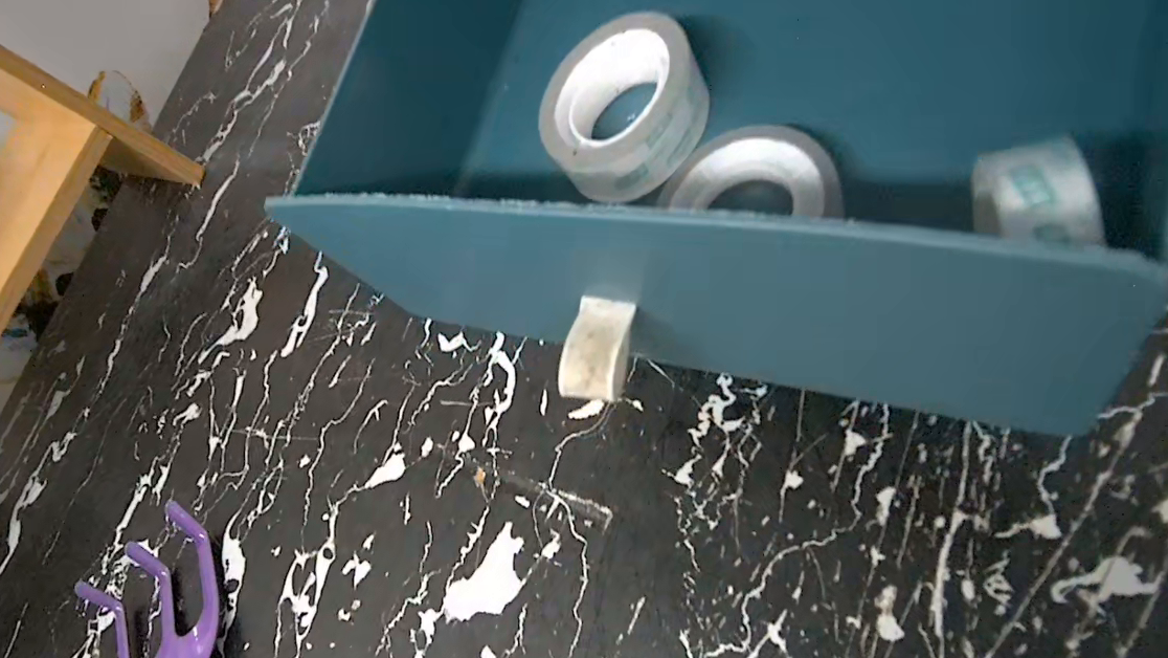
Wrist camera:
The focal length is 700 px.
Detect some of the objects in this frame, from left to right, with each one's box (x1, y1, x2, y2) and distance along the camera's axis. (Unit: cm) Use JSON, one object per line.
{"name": "clear tape roll", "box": [539, 13, 710, 203], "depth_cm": 20.5}
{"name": "clear tape roll", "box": [661, 126, 843, 217], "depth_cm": 17.9}
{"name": "clear tape roll", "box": [972, 137, 1104, 245], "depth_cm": 12.1}

